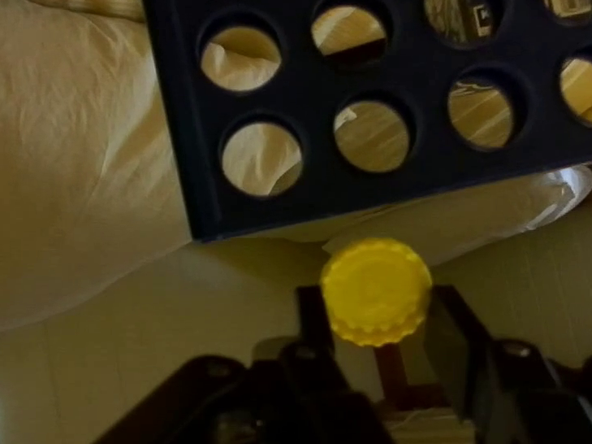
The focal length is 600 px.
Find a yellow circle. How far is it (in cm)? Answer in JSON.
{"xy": [376, 279], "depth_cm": 16.6}
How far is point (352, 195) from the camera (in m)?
0.174
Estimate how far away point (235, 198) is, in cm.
17.2
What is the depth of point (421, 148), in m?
0.175
